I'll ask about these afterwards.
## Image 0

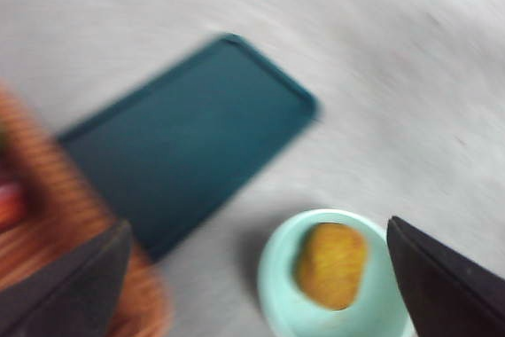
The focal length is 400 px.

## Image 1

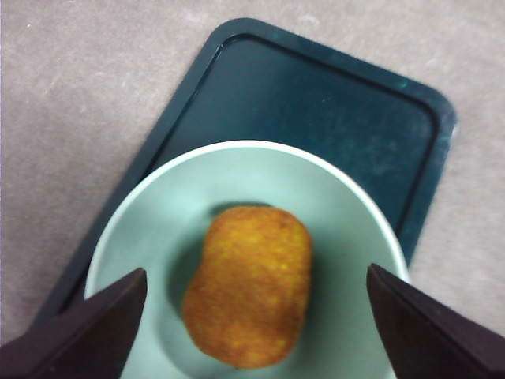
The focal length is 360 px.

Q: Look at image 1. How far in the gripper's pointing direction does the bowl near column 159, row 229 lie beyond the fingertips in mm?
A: 50 millimetres
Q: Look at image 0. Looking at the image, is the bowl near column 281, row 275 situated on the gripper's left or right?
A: right
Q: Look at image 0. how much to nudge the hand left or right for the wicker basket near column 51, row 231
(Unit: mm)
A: left by 182 millimetres
